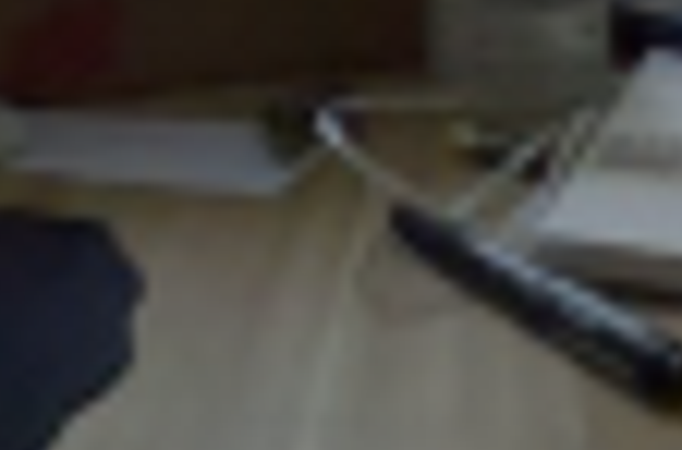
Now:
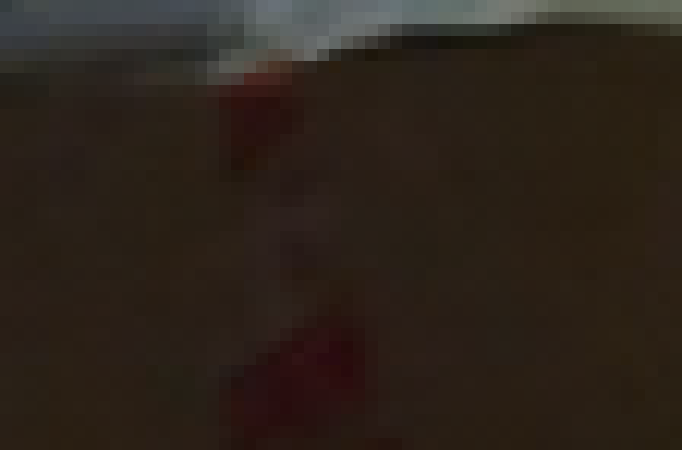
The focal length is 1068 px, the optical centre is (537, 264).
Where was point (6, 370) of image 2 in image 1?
out of view
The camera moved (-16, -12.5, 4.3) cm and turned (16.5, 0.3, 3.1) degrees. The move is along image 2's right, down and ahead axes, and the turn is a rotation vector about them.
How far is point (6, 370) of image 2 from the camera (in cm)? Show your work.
Same point in image 1: out of view, so can't triangulate
Depth by eye ≈ 46.7 cm
